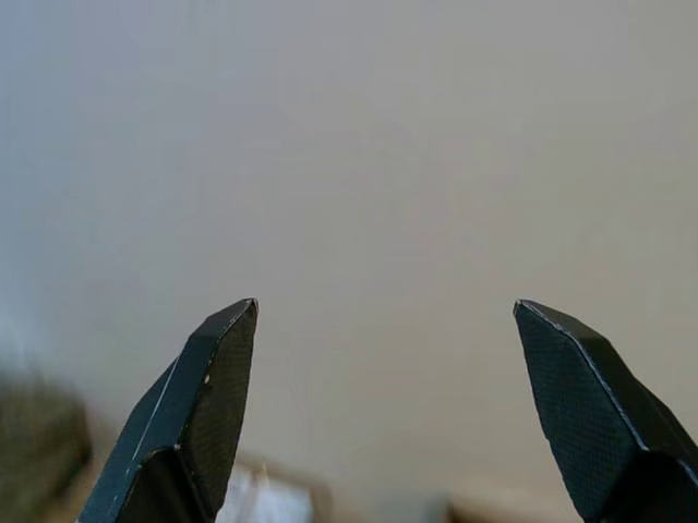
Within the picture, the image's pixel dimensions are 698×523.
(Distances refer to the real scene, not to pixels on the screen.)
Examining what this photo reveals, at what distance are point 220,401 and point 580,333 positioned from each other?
69 mm

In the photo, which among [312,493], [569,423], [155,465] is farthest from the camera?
[312,493]

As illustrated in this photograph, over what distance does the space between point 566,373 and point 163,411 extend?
7.3 cm

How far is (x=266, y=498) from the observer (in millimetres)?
666

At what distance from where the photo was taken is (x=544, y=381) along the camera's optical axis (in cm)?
9.5

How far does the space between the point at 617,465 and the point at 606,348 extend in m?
0.021

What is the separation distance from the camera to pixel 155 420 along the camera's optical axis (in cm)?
6.8

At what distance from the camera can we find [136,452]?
0.208 feet

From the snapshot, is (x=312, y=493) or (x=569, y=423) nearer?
(x=569, y=423)

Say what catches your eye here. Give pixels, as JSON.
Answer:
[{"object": "wall", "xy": [382, 141]}]

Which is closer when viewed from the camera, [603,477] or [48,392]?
[603,477]

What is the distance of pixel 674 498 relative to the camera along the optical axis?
64 millimetres

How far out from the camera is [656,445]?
0.211ft

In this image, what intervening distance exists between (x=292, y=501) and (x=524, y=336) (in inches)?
26.39

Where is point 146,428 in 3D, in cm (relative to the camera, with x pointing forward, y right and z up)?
(6.7, -3.0, -2.6)

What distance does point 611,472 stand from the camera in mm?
71

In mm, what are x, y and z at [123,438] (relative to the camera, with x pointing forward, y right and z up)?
(67, -34, -27)

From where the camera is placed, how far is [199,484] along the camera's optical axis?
7.1 centimetres
